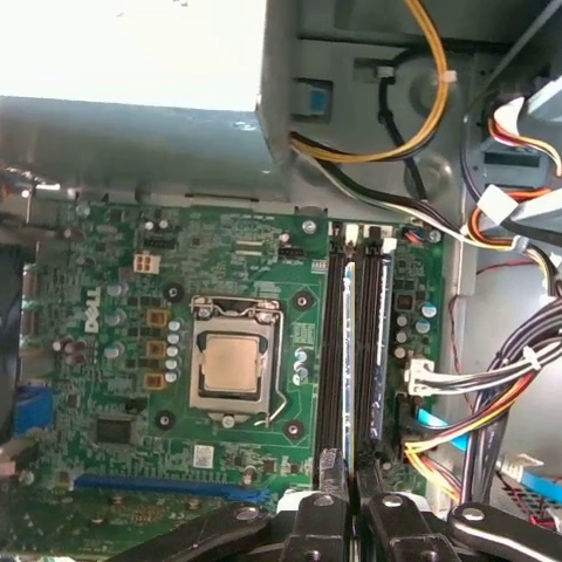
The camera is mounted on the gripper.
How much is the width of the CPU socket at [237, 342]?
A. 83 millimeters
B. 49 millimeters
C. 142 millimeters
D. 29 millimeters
B
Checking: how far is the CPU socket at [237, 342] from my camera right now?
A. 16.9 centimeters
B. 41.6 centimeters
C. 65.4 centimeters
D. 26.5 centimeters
D
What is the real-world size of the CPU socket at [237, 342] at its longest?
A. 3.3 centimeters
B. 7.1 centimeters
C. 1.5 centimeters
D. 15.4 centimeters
B
